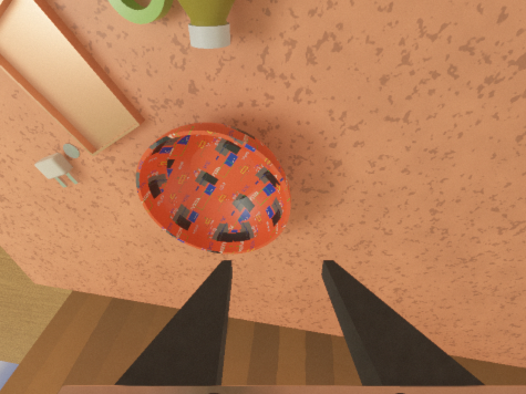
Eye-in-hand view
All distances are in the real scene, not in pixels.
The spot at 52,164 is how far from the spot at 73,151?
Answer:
3.0 cm
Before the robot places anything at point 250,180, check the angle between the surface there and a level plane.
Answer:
1°
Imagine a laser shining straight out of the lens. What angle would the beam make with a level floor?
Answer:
51°
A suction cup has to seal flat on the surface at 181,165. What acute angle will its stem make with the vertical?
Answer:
33°
